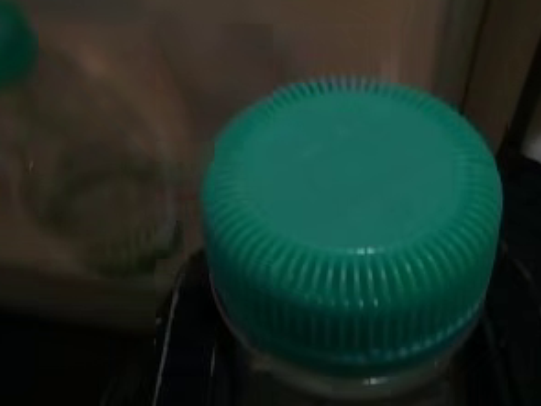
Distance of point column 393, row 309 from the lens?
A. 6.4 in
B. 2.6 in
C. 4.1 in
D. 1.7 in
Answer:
B
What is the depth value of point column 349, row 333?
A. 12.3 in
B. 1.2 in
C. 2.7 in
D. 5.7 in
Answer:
C
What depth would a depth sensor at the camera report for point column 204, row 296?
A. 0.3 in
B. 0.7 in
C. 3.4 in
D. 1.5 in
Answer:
C
